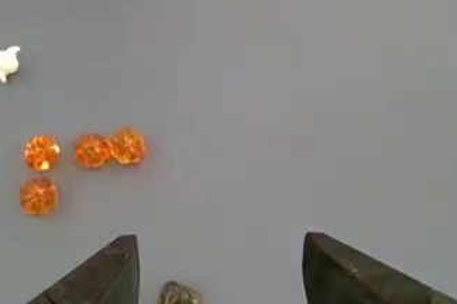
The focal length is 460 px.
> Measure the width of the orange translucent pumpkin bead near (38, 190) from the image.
0.023m.
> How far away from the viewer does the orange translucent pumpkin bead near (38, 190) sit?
0.282m.
